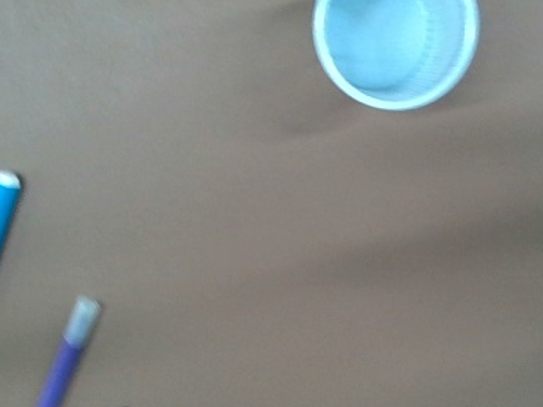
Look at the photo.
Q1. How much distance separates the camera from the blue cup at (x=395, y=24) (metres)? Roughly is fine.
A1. 0.40 metres

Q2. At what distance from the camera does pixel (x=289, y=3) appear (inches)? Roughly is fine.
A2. 16 inches

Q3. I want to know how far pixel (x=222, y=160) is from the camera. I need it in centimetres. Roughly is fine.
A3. 44 centimetres

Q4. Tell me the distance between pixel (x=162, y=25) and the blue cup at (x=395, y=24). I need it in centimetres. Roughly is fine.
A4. 16 centimetres

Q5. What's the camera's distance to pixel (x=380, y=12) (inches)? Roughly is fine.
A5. 16 inches

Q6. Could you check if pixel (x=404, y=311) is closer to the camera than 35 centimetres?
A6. No

